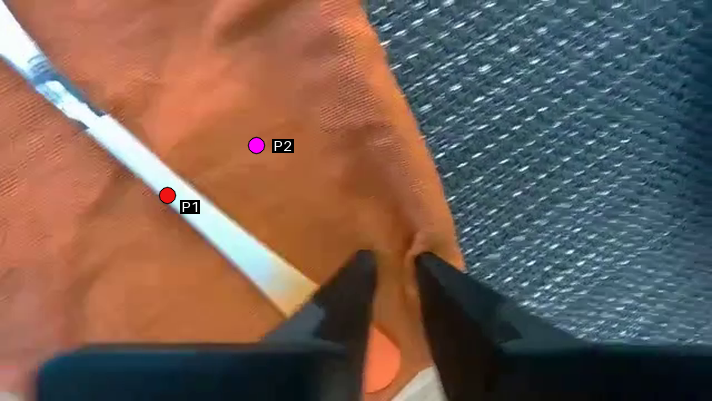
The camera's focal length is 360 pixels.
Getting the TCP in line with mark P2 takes 0.04 m left and 0.04 m up.
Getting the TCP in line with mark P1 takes 0.06 m left and 0.02 m up.
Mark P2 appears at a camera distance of 0.10 m.
